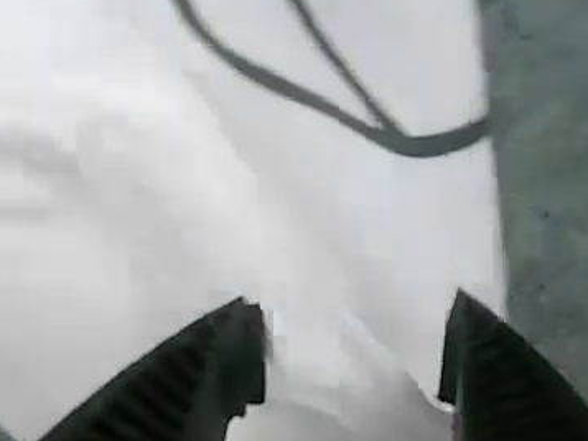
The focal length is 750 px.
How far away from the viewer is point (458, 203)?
0.164 meters

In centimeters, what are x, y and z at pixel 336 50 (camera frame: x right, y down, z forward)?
(0.9, -3.4, 14.9)

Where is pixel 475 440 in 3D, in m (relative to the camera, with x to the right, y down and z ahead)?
(0.023, 0.028, 0.096)

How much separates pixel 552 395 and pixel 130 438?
2.30 inches

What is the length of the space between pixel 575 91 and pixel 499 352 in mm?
71

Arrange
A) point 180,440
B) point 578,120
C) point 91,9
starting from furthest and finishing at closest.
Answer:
point 578,120, point 91,9, point 180,440

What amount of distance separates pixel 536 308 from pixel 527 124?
48 mm

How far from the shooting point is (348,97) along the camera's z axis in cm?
15.3

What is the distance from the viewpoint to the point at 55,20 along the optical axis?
0.139m

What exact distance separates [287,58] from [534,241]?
0.240 ft

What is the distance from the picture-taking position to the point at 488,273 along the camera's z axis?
0.172 m

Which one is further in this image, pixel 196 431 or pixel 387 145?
pixel 387 145

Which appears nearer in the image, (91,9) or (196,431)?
(196,431)

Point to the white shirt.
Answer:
(116, 83)

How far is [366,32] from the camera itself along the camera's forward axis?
5.84 inches

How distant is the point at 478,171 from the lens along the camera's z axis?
0.162 m

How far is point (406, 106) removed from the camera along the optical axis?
0.512ft

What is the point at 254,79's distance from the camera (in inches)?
5.80
